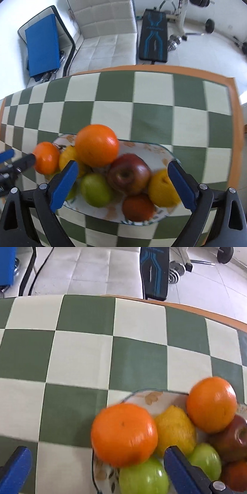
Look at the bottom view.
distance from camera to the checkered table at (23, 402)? 20.1 centimeters.
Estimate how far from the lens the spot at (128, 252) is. 72.6 centimeters.
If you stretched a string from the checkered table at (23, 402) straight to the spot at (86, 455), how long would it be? 10.2 centimeters.
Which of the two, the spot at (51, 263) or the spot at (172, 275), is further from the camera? The spot at (172, 275).
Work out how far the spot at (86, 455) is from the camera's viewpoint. 19.9 centimeters.
